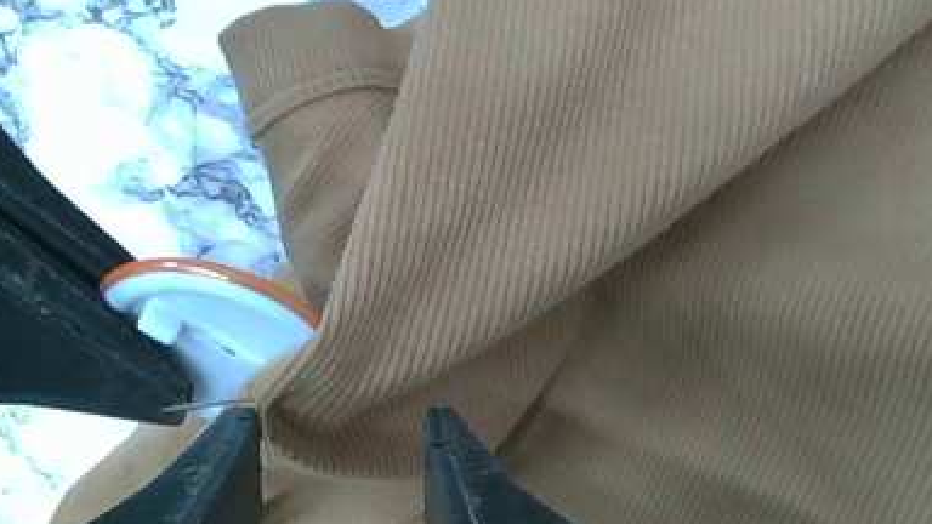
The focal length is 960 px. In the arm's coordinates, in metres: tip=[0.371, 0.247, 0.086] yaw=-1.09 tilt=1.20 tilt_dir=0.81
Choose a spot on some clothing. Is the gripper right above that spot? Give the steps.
Clothing: pixel (882, 209)
Where the gripper would land: (339, 431)
Offset right in the picture ≈ 0.069 m
Offset up in the picture ≈ 0.036 m
Picture right, in the arm's axes = (cos(yaw), sin(yaw)) = (cos(-1.09), sin(-1.09)) = (0.462, -0.887)
Picture up, in the arm's axes = (-sin(yaw), cos(yaw)) = (0.887, 0.462)
Move = offset right × picture right + offset up × picture up = 0.069 × (0.462, -0.887) + 0.036 × (0.887, 0.462) = (0.064, -0.045) m
Target = tip + move = (0.371, 0.247) + (0.064, -0.045) = (0.435, 0.202) m
Length of the move = √(0.064² + (-0.045)²) = 0.078 m
Lined up (within 0.02 m)? 0.078 ≥ 0.02, so no
